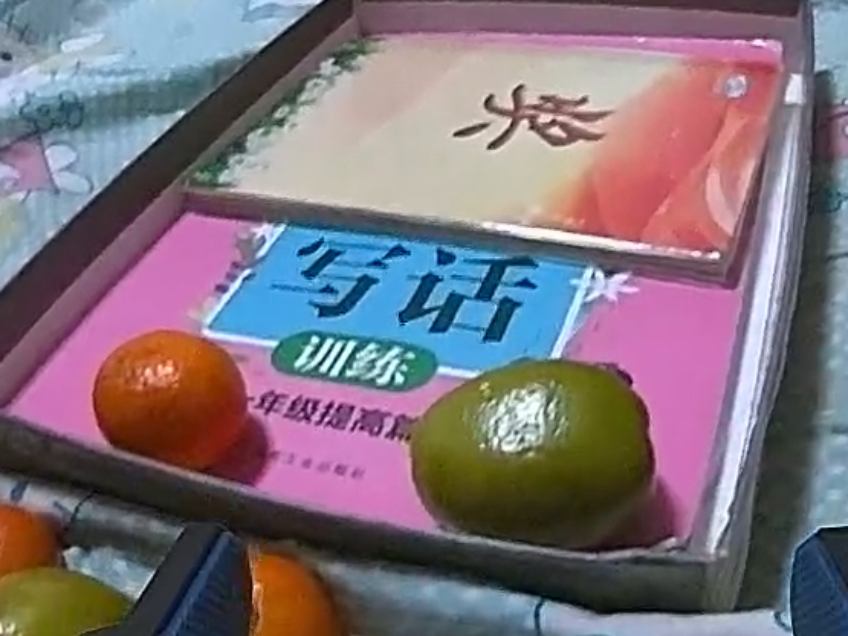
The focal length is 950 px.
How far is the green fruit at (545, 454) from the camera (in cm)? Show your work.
Physical span ≈ 5.2 cm
Edges: (410, 454), (653, 454)
Apparent span = 653 - 410 = 243 px
Distance from the camera = focal length * physical span / apparent span = 950 * 5.2 / 243 = 20.3 cm
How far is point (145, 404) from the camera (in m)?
0.221
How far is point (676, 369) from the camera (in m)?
0.256
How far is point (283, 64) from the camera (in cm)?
40.2
